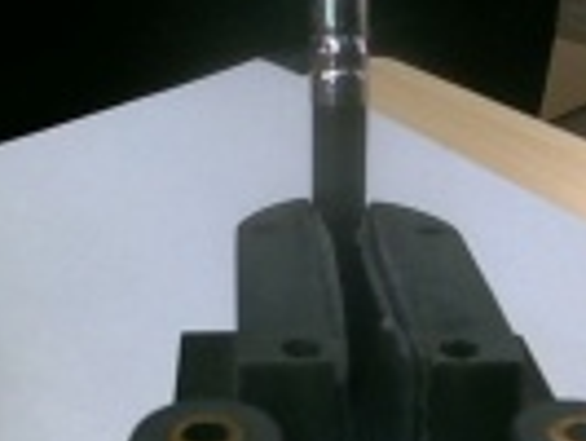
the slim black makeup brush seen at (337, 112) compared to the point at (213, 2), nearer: the slim black makeup brush seen at (337, 112)
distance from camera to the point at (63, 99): 95 cm
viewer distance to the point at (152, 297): 43 cm
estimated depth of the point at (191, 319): 42 cm
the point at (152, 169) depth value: 54 cm
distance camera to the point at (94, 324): 42 cm
